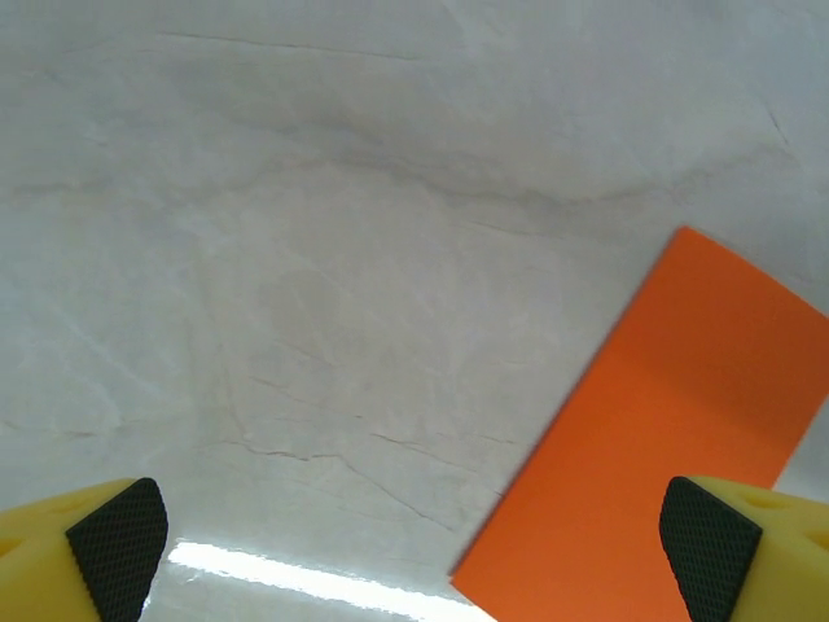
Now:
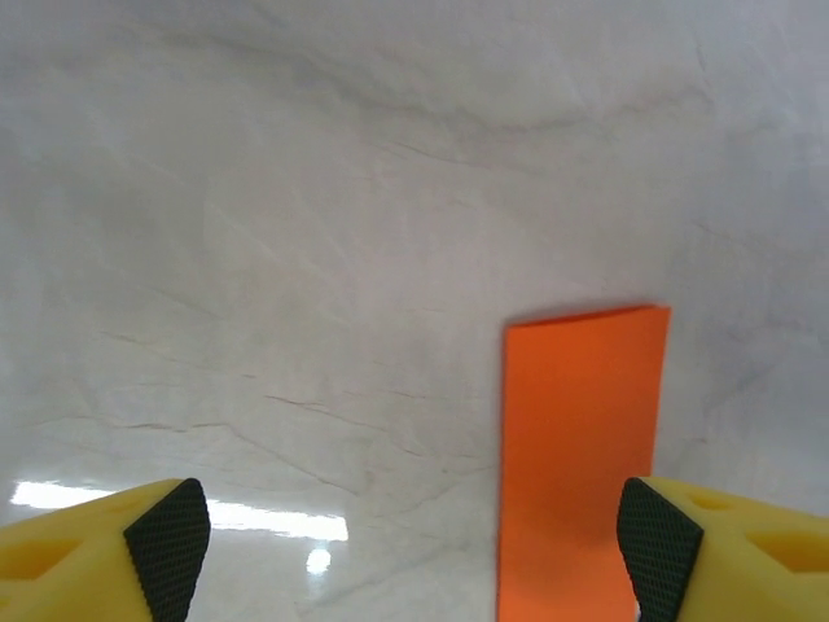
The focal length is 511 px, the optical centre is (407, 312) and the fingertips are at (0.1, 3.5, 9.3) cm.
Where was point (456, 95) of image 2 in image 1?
[526, 180]
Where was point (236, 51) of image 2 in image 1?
[348, 166]
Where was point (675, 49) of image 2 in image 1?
[744, 116]
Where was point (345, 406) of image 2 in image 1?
[438, 446]
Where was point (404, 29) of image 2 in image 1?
[479, 134]
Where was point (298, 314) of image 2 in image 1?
[397, 365]
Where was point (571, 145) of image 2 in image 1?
[640, 210]
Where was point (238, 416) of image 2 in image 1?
[349, 450]
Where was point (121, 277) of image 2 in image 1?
[264, 336]
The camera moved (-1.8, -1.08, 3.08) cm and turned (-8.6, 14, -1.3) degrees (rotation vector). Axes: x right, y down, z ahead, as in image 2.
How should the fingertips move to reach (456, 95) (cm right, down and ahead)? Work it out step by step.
In image 1: (526, 180)
Lens distortion: small
Without the rotation = (526, 180) rotated by (8.6, -14, 1.3) degrees = (405, 100)
Disparity in x = 405 − 456 = -51 px
Pixels from centre = 405 − 407 = -2 px
Depth = (focal length × move right − pixels from centre × move ahead) ÷ disparity = (511 × (-1.8) − (-2) × 3.08) ÷ (-51) = (-919.8 − (-6.16)) ÷ (-51) = -913.64 ÷ (-51) = 17.9 cm
Right of the camera = (x − centre x) × depth ÷ focal length = (456 − 407) × 17.9 ÷ 511 = 1.7 cm
Down from the camera = (y − centre y) × depth ÷ focal length = (95 − 312) × 17.9 ÷ 511 = -7.6 cm
Offset = (right, down, depth) − fingertips = (1.7, -7.6, 17.9) − (0.1, 3.5, 9.3) = (1.6, -11.1, 8.6) cm
Would the fingertips close on that exact spot? no
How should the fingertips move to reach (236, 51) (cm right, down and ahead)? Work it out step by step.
In image 1: (348, 166)
Lens distortion: small, but there's too little parallax to triangulate reliably
Estimated depth ≈ 15.0 cm
Right of the camera ≈ -5.1 cm
Down from the camera ≈ -7.8 cm
Offset = (right, down, depth) − fingertips = (-5.1, -7.8, 15.0) − (0.1, 3.5, 9.3) = (-5.2, -11.3, 5.7) cm
Would the fingertips close on that exact spot? no
